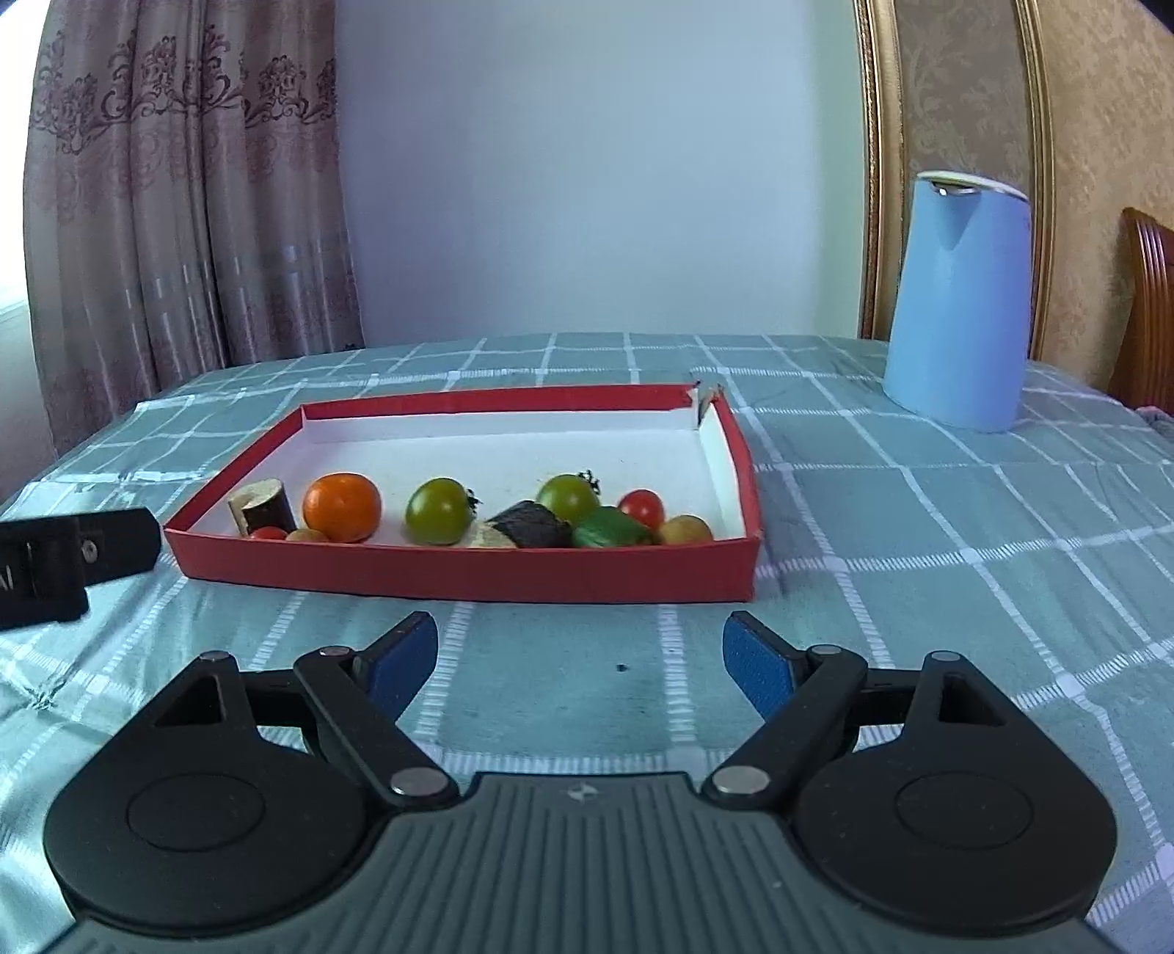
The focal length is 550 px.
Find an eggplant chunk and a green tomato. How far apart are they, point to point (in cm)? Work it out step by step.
Eggplant chunk: pixel (261, 503), depth ≈ 26.4 cm
Green tomato: pixel (439, 510), depth ≈ 27.0 cm
Difference in the image plane ≈ 10.3 cm
Depth difference = 27.0 − 26.4 = 0.6 cm
Straight-line distance = √(difference in the image plane² + depth difference²) = √(10.3² + 0.6²) = 10.3 cm
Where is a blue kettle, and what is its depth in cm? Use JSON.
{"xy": [958, 301], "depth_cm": 37.8}
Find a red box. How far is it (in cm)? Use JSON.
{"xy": [470, 577], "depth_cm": 23.4}
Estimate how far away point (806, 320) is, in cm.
103.8
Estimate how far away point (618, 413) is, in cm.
39.4
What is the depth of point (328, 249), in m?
1.227
